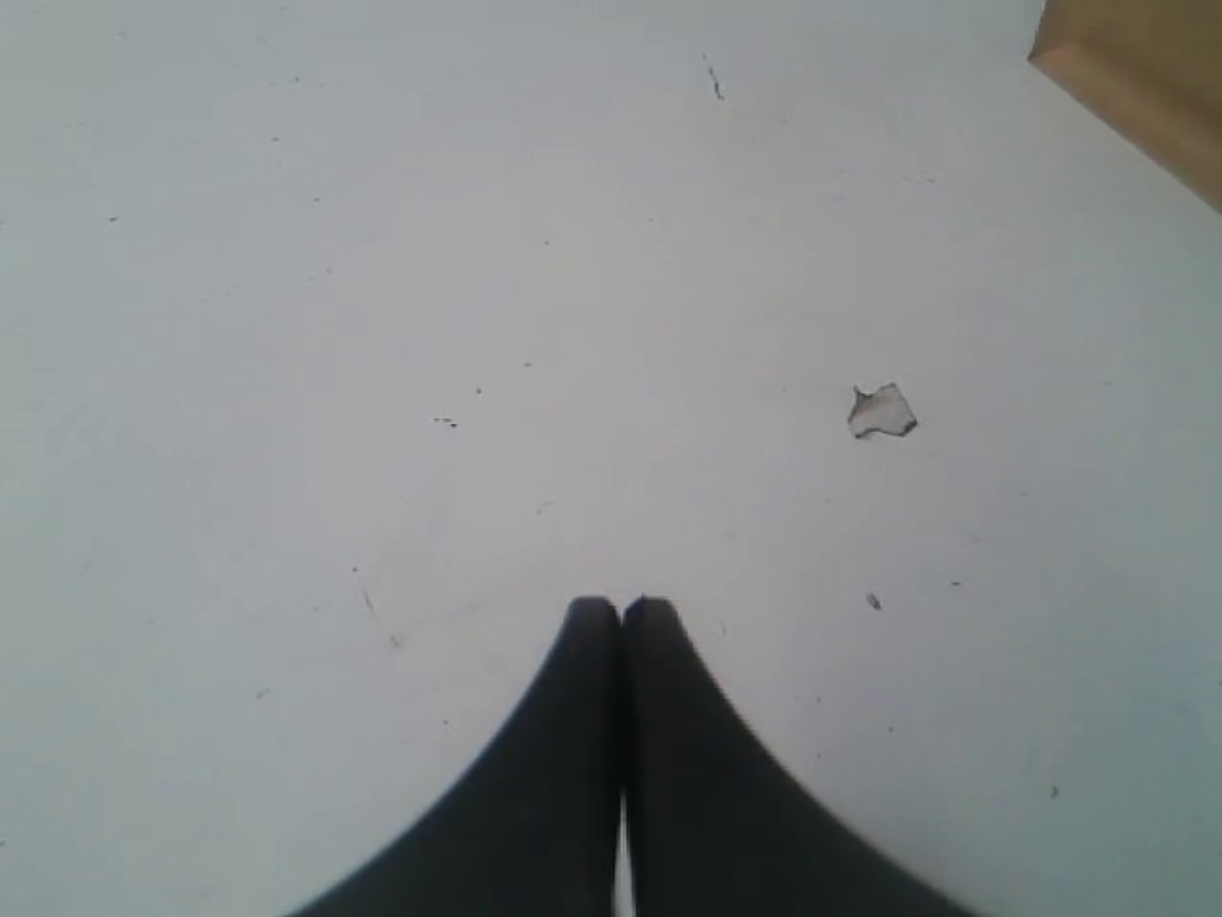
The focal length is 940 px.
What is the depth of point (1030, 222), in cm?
35.4
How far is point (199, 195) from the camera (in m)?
0.410
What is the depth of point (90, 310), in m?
0.364
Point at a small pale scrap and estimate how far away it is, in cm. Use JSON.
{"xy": [881, 411], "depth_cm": 29.9}
